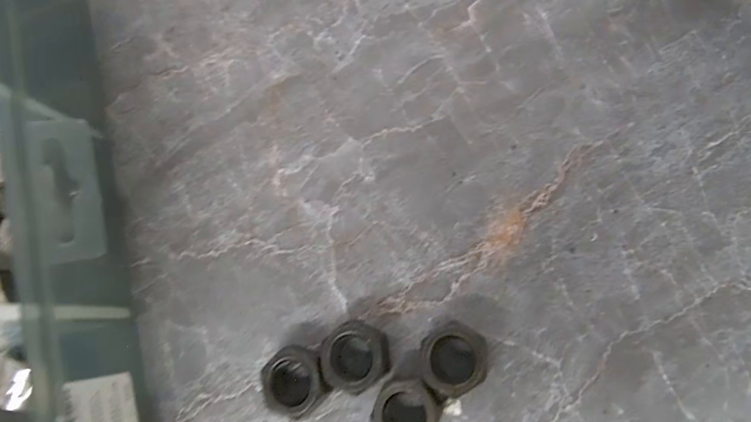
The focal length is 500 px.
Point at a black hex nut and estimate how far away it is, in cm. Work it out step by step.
Location: (455, 348)
Edges: (422, 361), (487, 357)
Apparent size = sqrt((487 - 422)^2 + (361 - 357)^2) = 65 px
Physical size: about 2.1 cm
Distance = focal length * physical size / apparent size = 500 * 2.1 / 65 = 16.2 cm
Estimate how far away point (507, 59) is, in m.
0.174
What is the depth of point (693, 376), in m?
0.155
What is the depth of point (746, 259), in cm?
15.6
